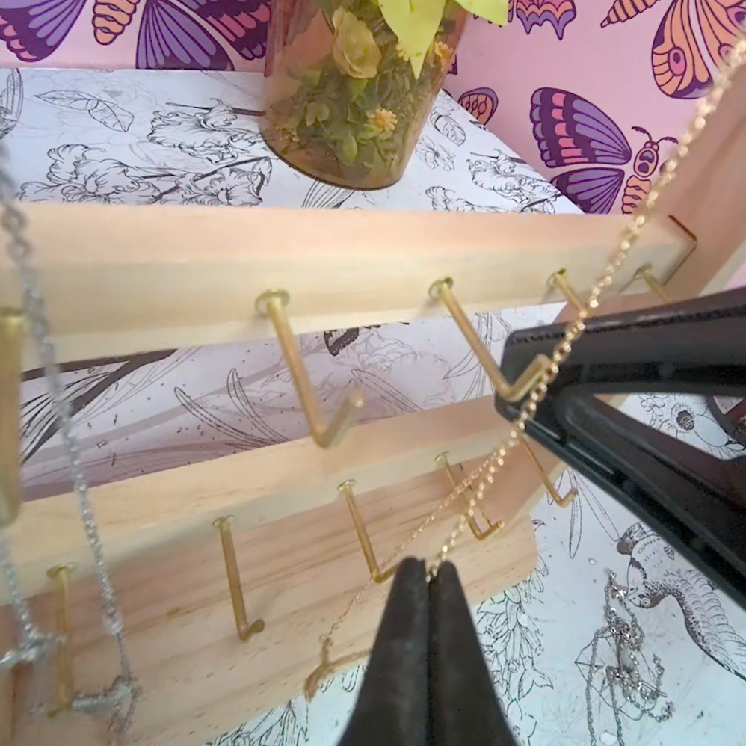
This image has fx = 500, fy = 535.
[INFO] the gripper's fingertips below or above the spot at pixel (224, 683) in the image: Above.
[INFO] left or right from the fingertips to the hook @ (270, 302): Left.
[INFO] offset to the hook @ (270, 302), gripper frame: 3.2 cm left, then 4.3 cm up, then 2.7 cm forward.
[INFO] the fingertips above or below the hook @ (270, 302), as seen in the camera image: Below.
